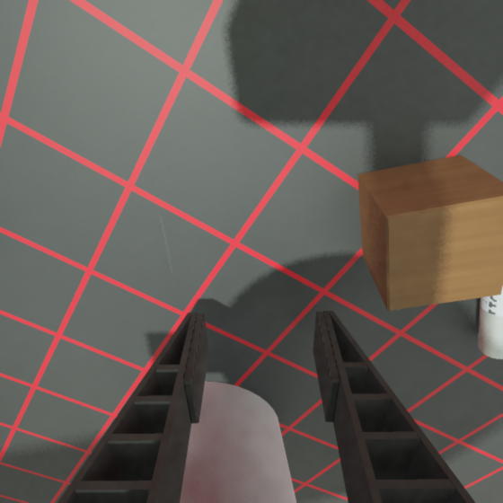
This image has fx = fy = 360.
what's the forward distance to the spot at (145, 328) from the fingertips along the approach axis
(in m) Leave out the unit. 0.009
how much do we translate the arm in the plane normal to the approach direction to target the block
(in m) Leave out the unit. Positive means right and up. 0.036, 0.048
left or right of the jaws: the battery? right
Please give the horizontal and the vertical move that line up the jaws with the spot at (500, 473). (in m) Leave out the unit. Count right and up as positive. 0.118, -0.100
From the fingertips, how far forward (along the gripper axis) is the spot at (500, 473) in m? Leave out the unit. 0.007
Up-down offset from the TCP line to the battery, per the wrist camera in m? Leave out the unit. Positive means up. 0.004
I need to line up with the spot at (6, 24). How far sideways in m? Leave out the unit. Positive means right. -0.058
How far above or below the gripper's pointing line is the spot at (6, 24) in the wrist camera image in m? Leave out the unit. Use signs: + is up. 0.085
